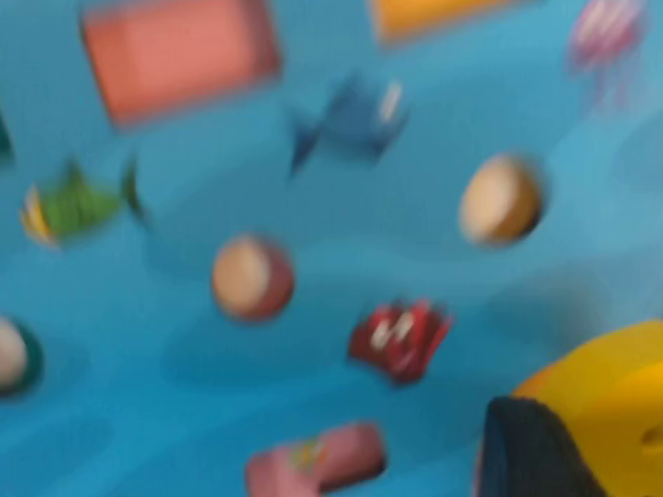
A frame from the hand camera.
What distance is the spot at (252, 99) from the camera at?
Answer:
12.3 cm
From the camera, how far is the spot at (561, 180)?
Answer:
13.0 cm
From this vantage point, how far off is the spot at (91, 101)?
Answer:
12.1 cm
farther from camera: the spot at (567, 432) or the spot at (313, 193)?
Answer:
the spot at (313, 193)
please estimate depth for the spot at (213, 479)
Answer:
13.7 cm
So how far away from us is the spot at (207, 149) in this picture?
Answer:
12.4 cm
